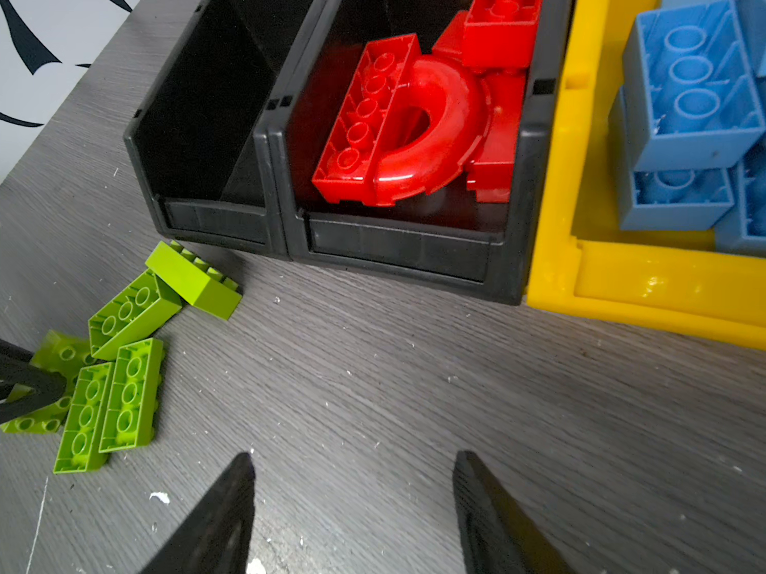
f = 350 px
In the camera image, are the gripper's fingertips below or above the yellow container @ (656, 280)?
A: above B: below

B

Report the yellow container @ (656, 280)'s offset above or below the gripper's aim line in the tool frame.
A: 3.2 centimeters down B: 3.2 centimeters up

B

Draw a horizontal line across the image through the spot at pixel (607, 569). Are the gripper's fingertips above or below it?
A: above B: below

A

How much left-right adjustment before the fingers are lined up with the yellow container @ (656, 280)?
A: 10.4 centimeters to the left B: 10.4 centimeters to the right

B

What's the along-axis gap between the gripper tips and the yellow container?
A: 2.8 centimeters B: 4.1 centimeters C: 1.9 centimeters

B

